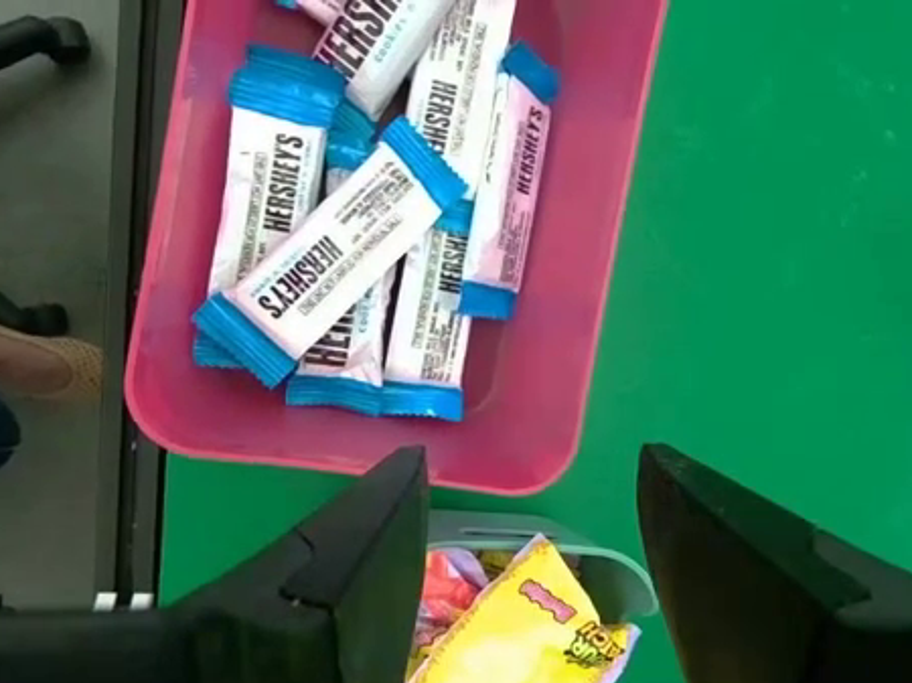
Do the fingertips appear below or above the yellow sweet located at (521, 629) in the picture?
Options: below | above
above
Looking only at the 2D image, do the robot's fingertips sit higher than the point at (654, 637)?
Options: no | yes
yes
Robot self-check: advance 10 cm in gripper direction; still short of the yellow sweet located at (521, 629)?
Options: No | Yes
No
